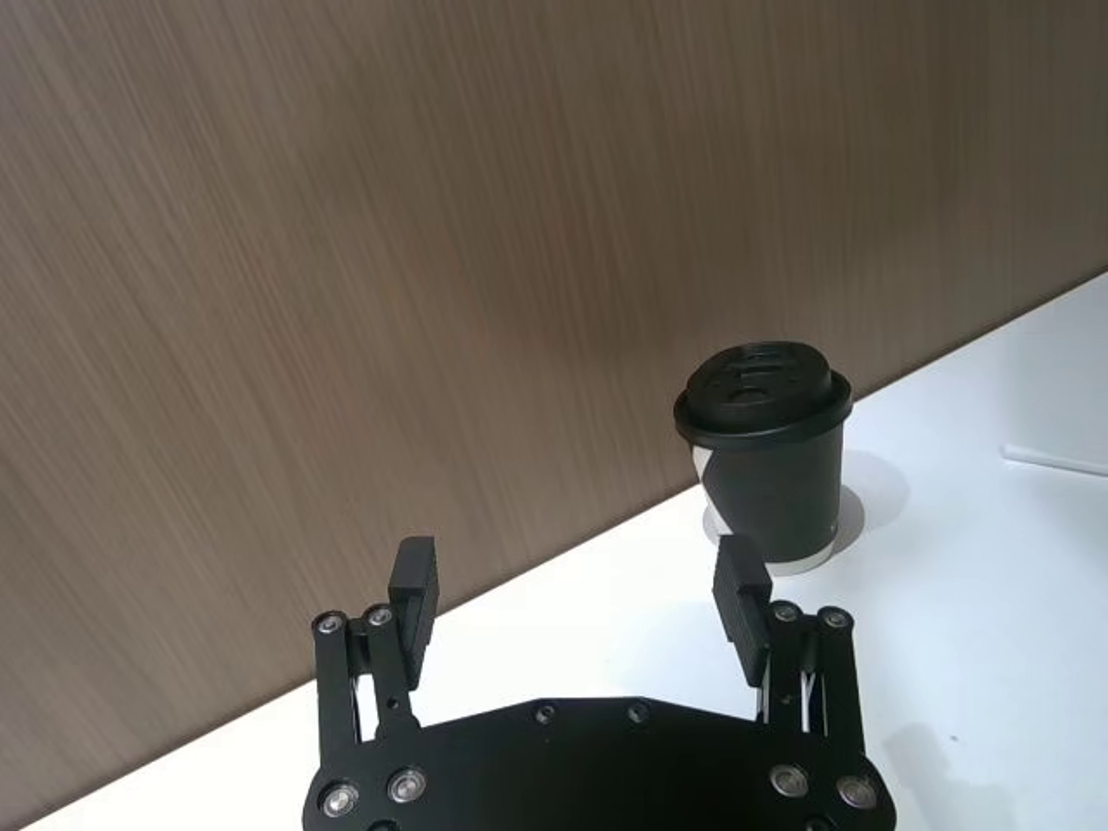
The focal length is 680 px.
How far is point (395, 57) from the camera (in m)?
0.321
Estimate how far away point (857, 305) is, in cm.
49.6
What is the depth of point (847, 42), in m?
0.424
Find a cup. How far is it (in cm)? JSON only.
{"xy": [764, 407], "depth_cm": 32.3}
